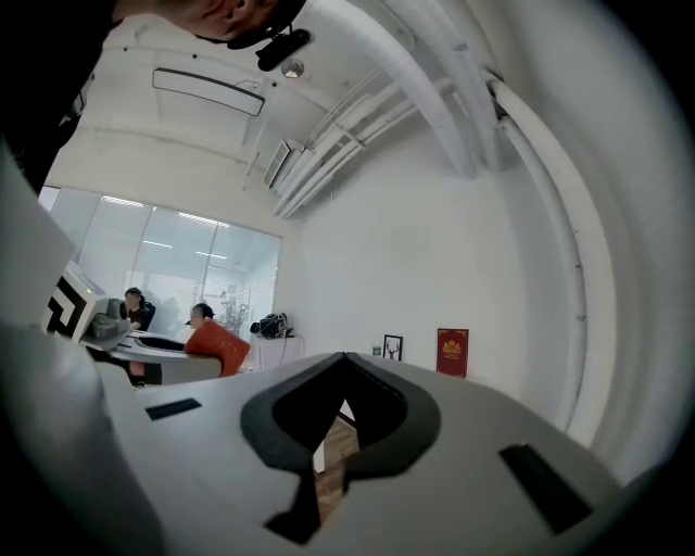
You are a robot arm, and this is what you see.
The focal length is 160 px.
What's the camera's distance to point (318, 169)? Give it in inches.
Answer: That's 70.5 in.
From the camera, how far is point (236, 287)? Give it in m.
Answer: Estimated at 2.187 m.
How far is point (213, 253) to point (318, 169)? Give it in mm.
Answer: I'd say 1913 mm.
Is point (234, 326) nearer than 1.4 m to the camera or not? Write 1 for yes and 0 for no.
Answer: 0
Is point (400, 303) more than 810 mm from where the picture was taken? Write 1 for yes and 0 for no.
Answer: 1
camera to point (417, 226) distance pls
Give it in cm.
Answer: It's about 114.2 cm away.
